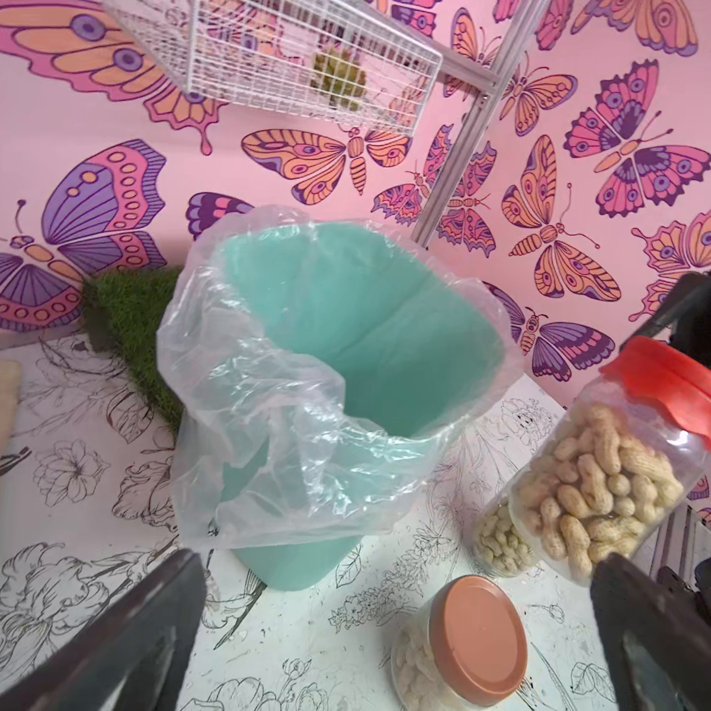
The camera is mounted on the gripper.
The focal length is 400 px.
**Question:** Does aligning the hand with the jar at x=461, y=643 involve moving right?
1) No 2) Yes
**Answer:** 2) Yes

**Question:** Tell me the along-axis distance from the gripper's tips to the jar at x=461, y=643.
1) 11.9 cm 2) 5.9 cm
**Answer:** 1) 11.9 cm

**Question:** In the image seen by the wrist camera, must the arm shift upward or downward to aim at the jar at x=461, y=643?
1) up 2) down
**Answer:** 2) down

